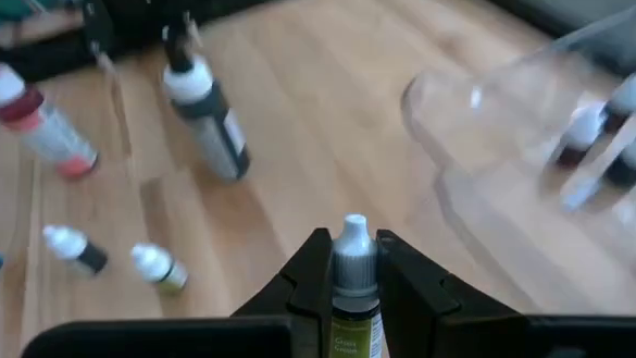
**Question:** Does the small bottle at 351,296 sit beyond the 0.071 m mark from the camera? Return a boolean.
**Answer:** true

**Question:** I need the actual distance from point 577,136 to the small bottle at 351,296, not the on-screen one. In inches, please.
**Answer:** roughly 8.6 in

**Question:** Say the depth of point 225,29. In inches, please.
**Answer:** 17.0 in.

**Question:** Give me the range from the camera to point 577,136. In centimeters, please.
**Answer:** It's about 22.8 cm away.

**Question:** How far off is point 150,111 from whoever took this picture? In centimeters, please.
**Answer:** It's 35.3 cm away.

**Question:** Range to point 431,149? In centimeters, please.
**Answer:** Estimated at 28.2 cm.

